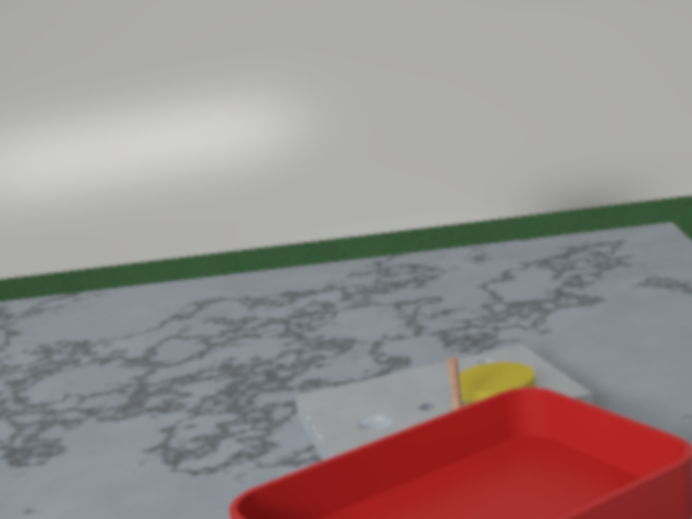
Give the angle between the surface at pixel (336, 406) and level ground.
About 0 deg

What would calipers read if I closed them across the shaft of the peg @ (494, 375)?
About 4.8cm

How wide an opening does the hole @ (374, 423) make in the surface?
About 2.1cm

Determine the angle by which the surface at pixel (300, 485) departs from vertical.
About 1 deg

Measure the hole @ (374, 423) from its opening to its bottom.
About 0.3cm

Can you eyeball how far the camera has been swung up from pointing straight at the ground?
About 76 deg

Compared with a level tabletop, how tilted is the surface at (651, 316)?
About 0 deg

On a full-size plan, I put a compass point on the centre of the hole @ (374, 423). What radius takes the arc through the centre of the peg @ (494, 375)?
About 8.1cm

